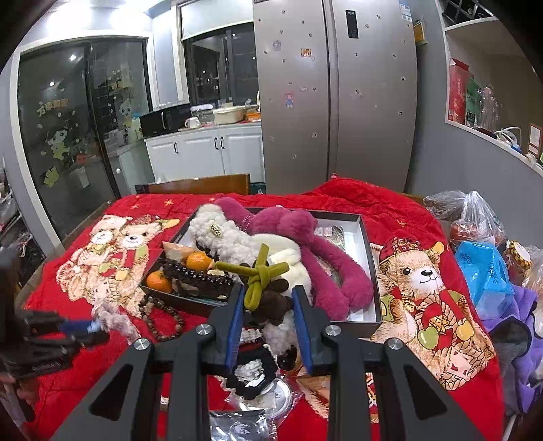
the black tray seen at (368,271) camera depth (millimeters):
262
point (363,251) depth value (millimeters):
297
dist point (253,175) to the black tray seen at (368,271) (millimeters):
1629
camera proximity point (292,110) vs point (253,175):
point (292,110)
